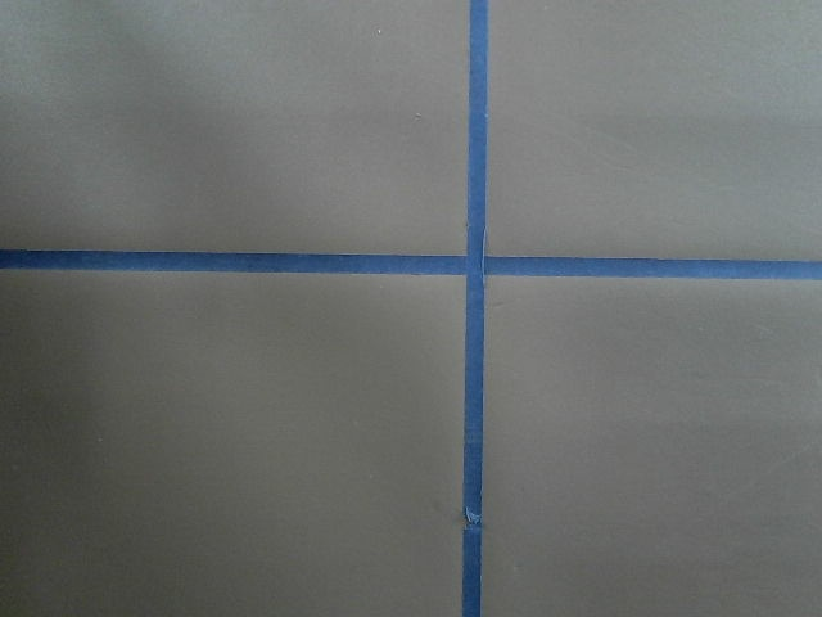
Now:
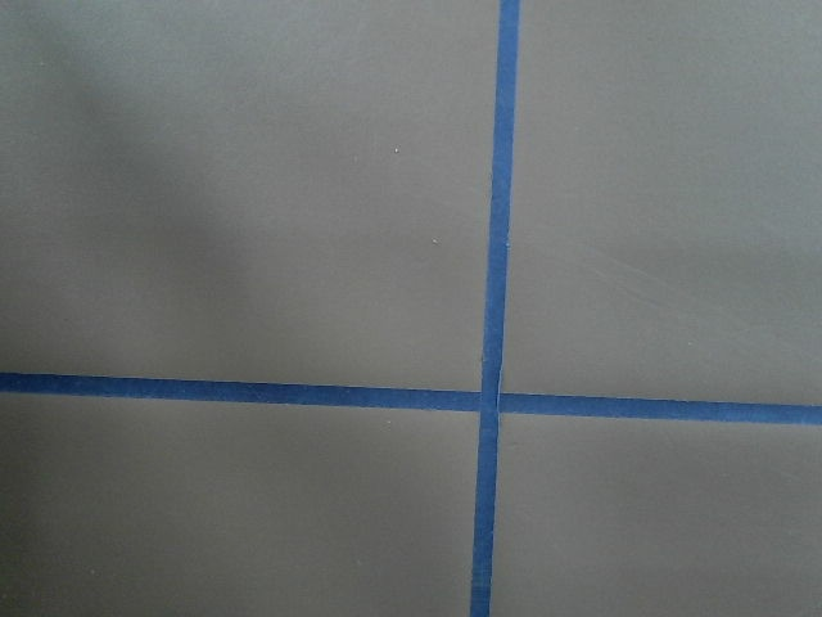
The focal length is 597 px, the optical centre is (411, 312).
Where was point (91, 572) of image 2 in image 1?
[99, 440]
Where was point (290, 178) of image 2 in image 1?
[282, 59]
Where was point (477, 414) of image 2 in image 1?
[463, 277]
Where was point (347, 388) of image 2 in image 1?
[340, 256]
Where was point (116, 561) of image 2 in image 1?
[122, 428]
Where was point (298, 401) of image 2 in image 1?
[294, 269]
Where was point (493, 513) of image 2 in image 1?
[482, 371]
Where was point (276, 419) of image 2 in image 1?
[274, 287]
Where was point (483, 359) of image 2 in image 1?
[467, 224]
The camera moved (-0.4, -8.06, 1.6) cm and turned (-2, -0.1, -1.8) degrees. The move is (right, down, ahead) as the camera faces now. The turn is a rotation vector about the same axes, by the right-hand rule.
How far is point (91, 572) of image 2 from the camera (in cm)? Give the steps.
In image 1: (99, 440)
Lens distortion: small
Without the rotation = (99, 440) rotated by (2, 0.1, 1.8) degrees = (99, 409)
Parallax in y = 409 - 572 = -163 px
Pixels from centre = 409 - 312 = 97 px
Depth = (focal length * move down - pixels from centre * move ahead) / parallax = (597 * (-8.06) - 97 * 1.6) / (-163) = (-4811.82 - 155.2) / (-163) = -4967.02 / (-163) = 30.5 cm
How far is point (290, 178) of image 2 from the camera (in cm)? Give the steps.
In image 1: (282, 59)
Lens distortion: small
Without the rotation = (282, 59) rotated by (2, 0.1, 1.8) degrees = (290, 30)
Parallax in y = 30 - 178 = -148 px
Pixels from centre = 30 - 312 = -282 px
Depth = (focal length * move down - pixels from centre * move ahead) / parallax = (597 * (-8.06) - (-282) * 1.6) / (-148) = (-4811.82 - (-451.2)) / (-148) = -4360.62 / (-148) = 29.5 cm
